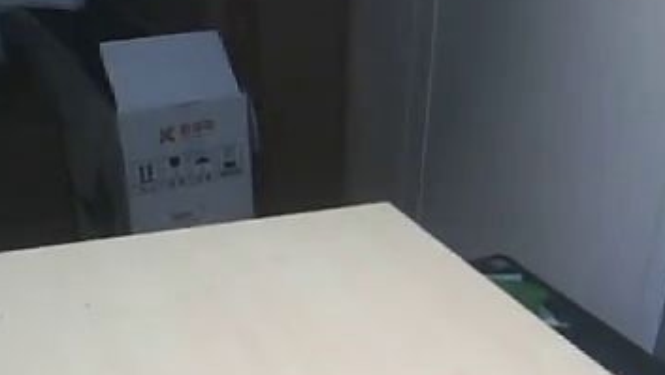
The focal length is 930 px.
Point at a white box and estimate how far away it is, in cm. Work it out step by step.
Location: (181, 104)
Endpoints: (118, 139), (247, 118)
Apparent span = √((247 − 118)² + (139 − 118)²) = 131 px
Physical span ≈ 19.4 cm
Distance from the camera = focal length × physical span ÷ apparent span = 930 × 19.4 ÷ 131 = 137.7 cm
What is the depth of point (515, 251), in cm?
129.2
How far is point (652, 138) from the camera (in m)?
0.992
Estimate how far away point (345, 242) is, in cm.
74.9
